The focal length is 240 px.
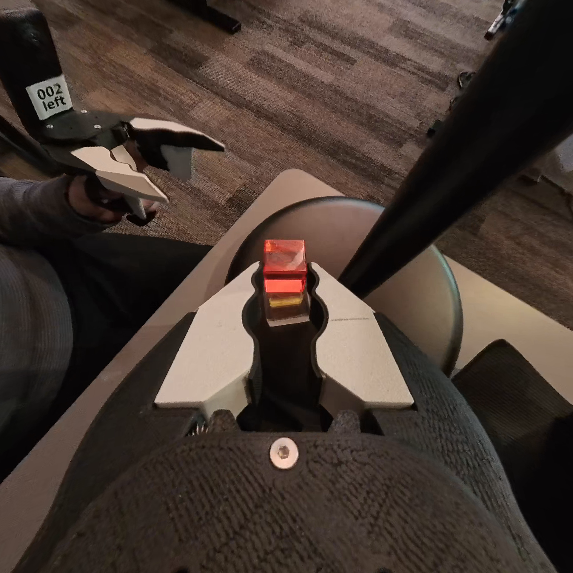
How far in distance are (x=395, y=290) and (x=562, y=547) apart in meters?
0.216

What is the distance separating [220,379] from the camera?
7.0cm

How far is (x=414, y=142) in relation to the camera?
3.994 ft

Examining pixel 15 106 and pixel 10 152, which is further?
pixel 10 152

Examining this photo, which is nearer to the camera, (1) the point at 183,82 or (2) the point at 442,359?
(2) the point at 442,359

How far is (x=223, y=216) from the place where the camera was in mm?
1077

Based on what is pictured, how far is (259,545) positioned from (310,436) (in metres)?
0.019

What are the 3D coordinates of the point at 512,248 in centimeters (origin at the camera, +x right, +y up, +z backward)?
(99.6, 16.7, -105.8)

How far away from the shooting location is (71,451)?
0.221m

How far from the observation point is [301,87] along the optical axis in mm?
1314

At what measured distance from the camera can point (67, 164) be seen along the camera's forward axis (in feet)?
0.681

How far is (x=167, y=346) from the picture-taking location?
0.264 ft

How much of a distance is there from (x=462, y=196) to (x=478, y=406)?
22.8cm

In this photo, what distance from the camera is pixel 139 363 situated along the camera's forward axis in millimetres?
75

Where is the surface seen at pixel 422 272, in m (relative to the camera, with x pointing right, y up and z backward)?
(0.135, 0.014, -0.239)

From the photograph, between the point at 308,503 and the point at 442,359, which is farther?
the point at 442,359

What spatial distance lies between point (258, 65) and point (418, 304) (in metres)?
1.720
